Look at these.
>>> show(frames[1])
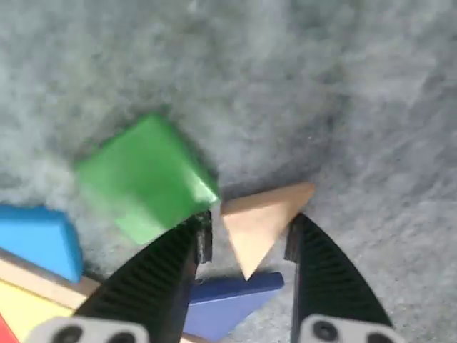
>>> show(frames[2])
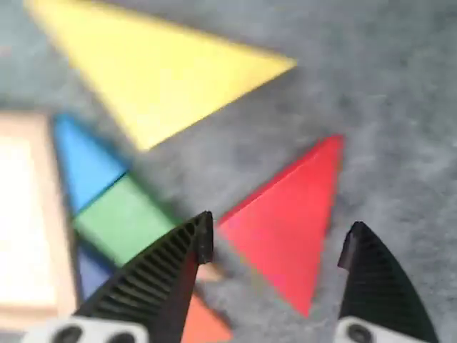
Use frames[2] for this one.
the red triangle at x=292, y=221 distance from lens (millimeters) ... 145
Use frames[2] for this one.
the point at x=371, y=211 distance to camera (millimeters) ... 150
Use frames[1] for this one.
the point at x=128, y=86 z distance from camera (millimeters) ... 96
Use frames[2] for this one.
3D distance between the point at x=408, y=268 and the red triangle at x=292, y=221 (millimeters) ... 68
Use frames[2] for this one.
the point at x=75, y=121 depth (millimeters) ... 136
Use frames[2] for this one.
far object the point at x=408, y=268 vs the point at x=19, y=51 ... point at x=408, y=268
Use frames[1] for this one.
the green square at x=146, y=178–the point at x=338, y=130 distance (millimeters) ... 64
